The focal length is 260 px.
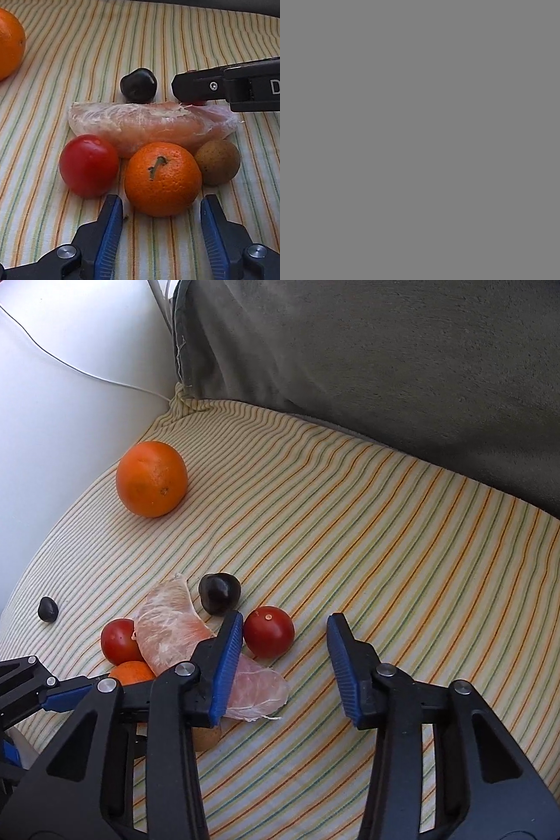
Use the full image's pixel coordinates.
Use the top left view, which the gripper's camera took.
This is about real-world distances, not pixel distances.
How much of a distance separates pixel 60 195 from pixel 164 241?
5.8 cm

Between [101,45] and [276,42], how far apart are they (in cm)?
19.5

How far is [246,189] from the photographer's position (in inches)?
5.50

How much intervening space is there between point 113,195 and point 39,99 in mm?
97

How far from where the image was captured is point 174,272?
4.22 inches

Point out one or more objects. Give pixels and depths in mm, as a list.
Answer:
- mandarin (163, 178): 111 mm

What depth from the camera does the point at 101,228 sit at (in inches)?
3.76

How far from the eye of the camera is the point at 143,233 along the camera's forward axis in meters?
0.119

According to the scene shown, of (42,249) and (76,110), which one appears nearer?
(42,249)

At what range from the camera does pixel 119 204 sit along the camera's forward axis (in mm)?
113

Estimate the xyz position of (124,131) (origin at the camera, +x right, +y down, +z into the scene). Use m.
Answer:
(-0.008, -0.004, 0.133)

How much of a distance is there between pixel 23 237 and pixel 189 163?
0.087 m

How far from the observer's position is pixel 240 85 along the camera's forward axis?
99 mm

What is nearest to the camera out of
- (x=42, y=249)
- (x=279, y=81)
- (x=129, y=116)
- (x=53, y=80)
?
(x=279, y=81)

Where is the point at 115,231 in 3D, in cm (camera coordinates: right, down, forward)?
(-1.1, 3.8, 10.4)

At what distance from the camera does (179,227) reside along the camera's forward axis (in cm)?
12.2

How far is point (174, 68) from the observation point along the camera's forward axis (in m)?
0.204

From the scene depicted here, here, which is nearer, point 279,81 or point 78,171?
point 279,81
